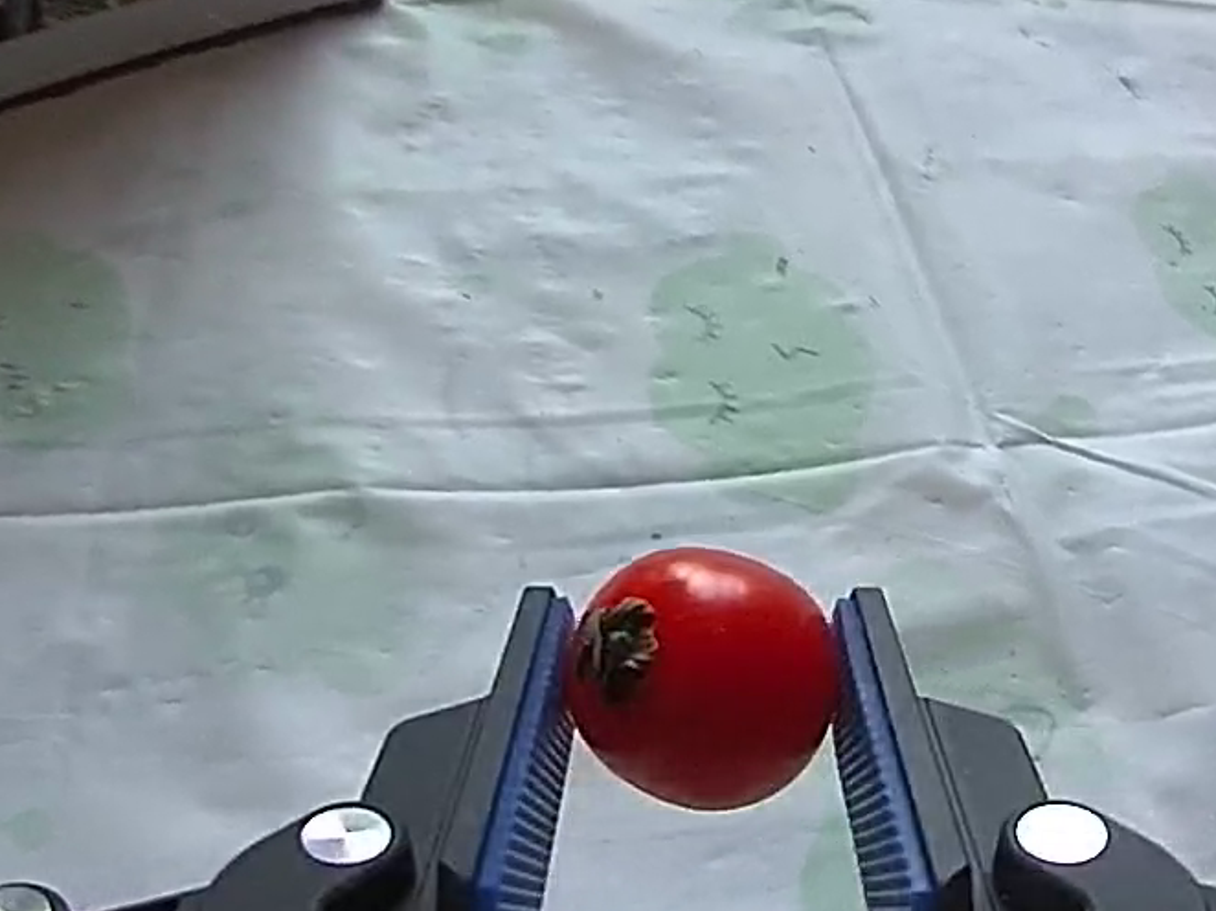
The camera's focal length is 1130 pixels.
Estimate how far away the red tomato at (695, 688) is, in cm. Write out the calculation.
Actual span ≈ 2.6 cm
Edge pixels: (645, 790), (758, 563)
Span in the image = √((758 − 645)² + (790 − 563)²) = 254 px
Distance = focal length × actual span ÷ span in the image = 1130 × 2.6 ÷ 254 = 11.6 cm
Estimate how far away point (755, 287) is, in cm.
23.7
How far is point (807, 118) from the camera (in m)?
0.284
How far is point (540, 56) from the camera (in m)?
0.300
